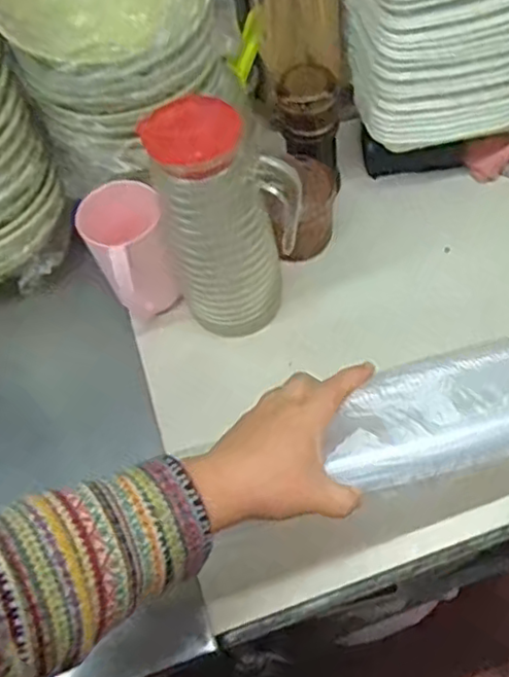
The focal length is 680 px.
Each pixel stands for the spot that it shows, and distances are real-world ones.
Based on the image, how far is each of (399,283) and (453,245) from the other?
0.073 m

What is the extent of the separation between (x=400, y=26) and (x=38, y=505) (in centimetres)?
49.3

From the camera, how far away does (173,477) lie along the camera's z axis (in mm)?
413

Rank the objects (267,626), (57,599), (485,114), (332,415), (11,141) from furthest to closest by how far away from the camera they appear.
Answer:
(485,114)
(11,141)
(267,626)
(332,415)
(57,599)

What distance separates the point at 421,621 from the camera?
3.417ft

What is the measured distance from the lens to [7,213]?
63.5 cm

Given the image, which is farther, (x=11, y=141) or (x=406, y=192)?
(x=406, y=192)

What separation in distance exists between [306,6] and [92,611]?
63.1 centimetres

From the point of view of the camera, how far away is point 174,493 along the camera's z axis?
406 millimetres

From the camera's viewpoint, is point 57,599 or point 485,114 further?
point 485,114

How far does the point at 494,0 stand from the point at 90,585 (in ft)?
1.877

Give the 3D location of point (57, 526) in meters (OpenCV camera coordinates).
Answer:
(-0.106, 0.104, 0.378)

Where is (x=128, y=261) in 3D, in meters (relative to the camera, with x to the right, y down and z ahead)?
(-0.108, -0.065, 0.618)

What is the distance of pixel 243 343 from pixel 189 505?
293 millimetres

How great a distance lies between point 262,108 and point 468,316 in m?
0.341

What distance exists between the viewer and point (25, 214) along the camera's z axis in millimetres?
646

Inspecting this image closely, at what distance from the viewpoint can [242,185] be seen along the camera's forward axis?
1.789ft

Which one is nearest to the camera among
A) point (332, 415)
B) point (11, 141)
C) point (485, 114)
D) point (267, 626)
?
point (332, 415)

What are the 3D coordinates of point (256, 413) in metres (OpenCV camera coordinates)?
(0.003, 0.055, 0.487)

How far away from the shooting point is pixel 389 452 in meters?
0.467

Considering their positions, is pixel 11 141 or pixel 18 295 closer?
pixel 11 141

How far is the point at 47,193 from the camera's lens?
668 millimetres

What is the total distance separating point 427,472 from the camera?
18.34 inches
